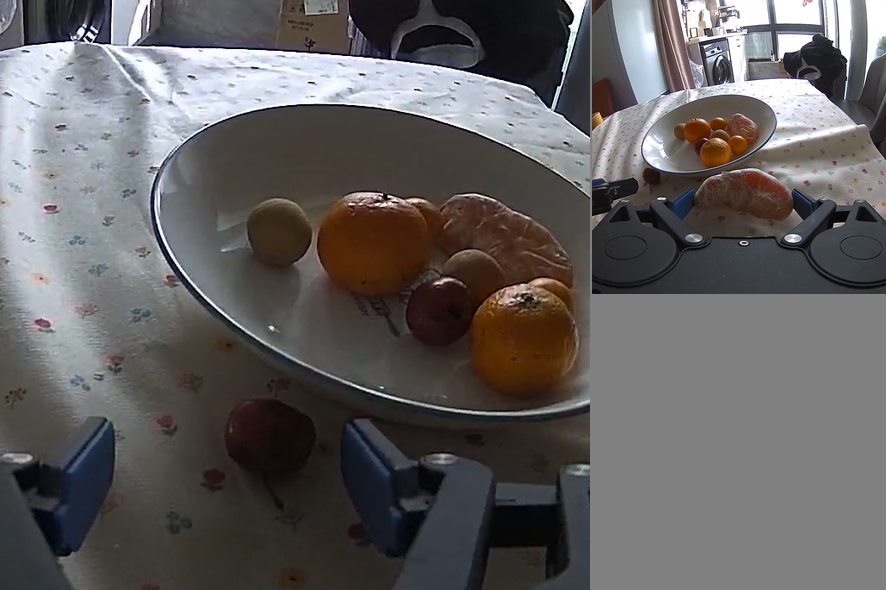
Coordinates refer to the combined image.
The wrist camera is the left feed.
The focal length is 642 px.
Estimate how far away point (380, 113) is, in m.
0.315
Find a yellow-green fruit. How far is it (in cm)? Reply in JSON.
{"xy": [277, 231], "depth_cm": 24.8}
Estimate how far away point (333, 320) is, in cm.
23.5
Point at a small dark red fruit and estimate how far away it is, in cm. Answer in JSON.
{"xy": [269, 436], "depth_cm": 17.3}
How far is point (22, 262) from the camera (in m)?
0.243
